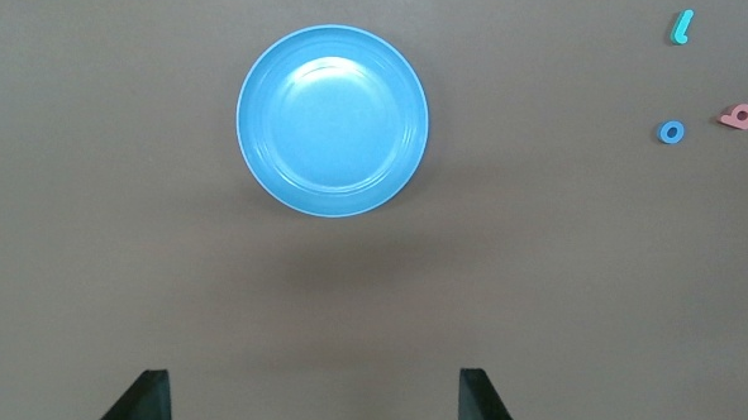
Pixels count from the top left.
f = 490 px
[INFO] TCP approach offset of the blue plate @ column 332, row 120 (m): 0.366
